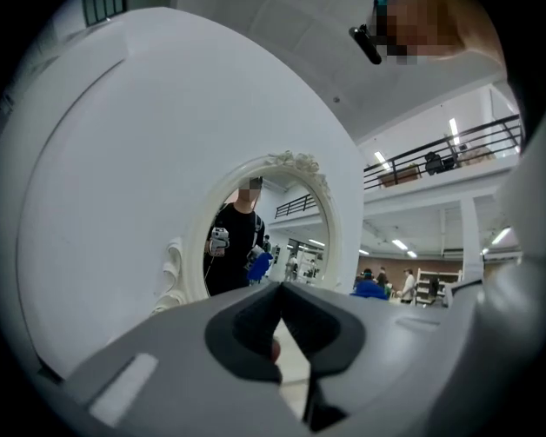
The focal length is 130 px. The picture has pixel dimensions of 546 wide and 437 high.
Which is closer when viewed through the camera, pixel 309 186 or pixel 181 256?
pixel 181 256

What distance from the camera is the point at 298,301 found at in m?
0.09

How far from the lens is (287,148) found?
0.51m

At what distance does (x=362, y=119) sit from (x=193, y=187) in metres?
4.40

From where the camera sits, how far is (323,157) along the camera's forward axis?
60.4cm

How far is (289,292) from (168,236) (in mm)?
369

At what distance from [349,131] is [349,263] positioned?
4390 mm

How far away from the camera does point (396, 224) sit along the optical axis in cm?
267.7

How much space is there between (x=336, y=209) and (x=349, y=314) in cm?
52.5

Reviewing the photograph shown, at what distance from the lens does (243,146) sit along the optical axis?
43.1 cm

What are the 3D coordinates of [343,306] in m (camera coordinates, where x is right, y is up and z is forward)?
(0.040, -0.050, 0.061)

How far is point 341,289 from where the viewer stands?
1.791 feet

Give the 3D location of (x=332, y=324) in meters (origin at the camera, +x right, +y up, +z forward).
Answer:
(0.030, -0.055, 0.053)

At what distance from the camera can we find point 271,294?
0.10 metres

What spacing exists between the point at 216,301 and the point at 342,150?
0.92m

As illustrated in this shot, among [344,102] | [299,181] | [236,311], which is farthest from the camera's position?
[344,102]

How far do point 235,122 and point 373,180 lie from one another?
3.29 m

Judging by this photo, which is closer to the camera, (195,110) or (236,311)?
(236,311)

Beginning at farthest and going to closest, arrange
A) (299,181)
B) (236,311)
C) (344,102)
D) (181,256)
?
(344,102) → (299,181) → (181,256) → (236,311)

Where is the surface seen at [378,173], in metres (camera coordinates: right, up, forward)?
(2.427, 1.043, 2.443)

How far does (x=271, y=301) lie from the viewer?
0.312ft

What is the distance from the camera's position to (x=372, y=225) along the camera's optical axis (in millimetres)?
3389

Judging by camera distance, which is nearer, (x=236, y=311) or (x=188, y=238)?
(x=236, y=311)
